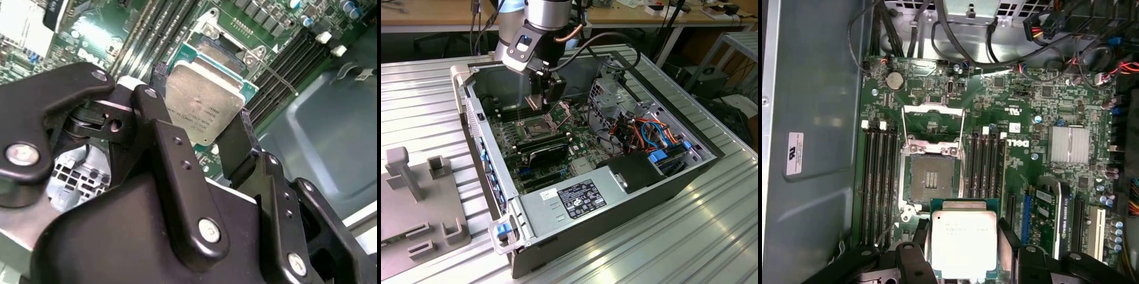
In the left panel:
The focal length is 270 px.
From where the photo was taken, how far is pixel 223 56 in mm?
251

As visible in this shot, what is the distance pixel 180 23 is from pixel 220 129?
0.126 metres

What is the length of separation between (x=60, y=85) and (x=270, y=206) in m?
0.081

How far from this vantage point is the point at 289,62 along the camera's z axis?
0.257 metres

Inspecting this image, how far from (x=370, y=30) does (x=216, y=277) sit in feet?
0.864

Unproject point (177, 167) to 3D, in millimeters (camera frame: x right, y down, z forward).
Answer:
(-3, 7, 78)

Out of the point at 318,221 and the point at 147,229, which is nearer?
the point at 147,229

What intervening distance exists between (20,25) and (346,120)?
28.4cm

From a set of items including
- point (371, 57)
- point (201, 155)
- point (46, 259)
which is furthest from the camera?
point (201, 155)

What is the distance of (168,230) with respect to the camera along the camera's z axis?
68 millimetres

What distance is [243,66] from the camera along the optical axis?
0.257 m

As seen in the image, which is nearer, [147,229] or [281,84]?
[147,229]

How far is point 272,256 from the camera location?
0.241 ft

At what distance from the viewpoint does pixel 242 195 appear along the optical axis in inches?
3.97

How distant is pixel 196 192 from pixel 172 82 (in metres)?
0.079

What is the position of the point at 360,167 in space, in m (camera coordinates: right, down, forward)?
(0.115, 0.017, 0.181)

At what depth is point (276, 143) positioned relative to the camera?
0.274 metres

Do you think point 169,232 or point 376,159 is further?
point 376,159

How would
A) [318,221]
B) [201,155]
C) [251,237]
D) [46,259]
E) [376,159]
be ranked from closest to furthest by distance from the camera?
[46,259]
[251,237]
[318,221]
[376,159]
[201,155]

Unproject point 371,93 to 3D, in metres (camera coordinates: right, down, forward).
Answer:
(0.140, -0.037, 0.210)

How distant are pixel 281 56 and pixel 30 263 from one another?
25.5cm

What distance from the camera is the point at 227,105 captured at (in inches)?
5.82

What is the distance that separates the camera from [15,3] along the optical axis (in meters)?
0.221
